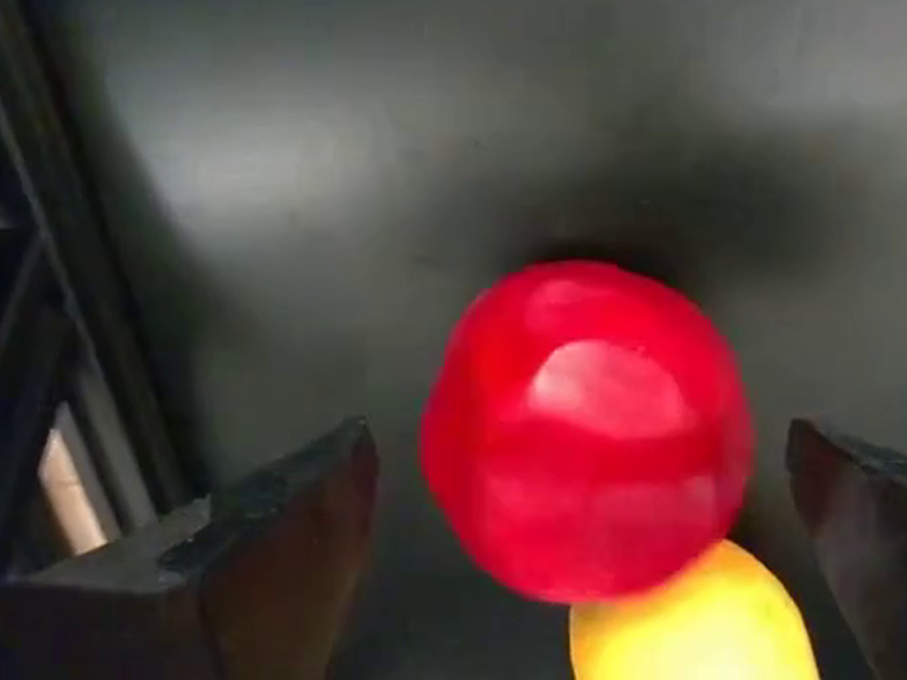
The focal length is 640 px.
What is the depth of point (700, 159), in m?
0.144
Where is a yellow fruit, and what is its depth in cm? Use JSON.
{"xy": [712, 628], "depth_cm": 13.9}
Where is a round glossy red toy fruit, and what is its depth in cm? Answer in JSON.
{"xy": [590, 441], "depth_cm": 10.9}
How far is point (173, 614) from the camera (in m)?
0.055
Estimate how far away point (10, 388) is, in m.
0.139
